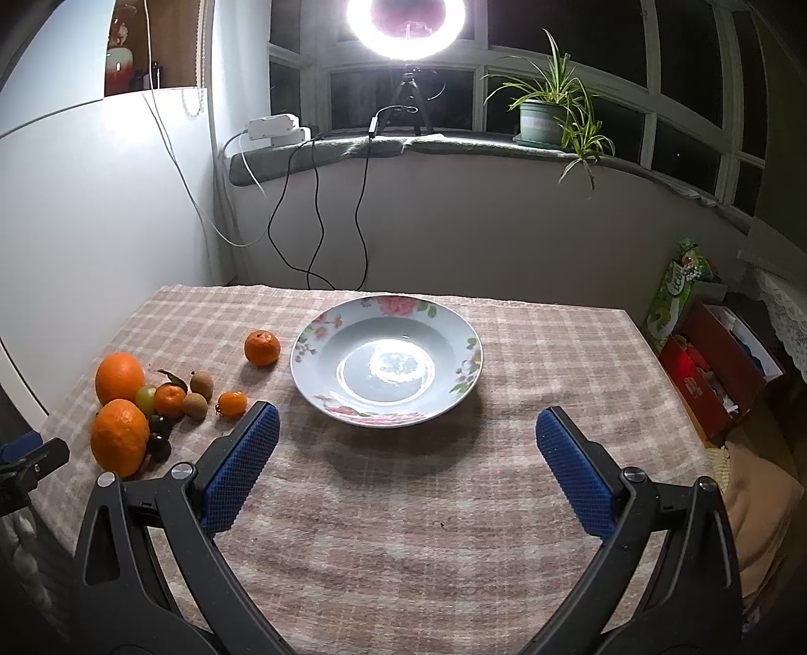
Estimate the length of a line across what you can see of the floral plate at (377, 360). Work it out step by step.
Physical size ≈ 17.4 cm
Opposite edges: (291, 361), (482, 361)
Size in the image = 482 - 291 = 191 px
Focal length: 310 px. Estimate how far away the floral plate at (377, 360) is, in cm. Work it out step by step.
Depth = focal length × physical size / size in the image = 310 × 17.4 / 191 = 28.2 cm
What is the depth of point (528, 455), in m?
0.221
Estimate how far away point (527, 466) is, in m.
0.212
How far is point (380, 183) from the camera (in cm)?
60.1
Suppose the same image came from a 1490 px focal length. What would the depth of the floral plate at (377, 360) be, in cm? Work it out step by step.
Depth = focal length × physical size / size in the image = 1490 × 17.4 / 191 = 135.7 cm
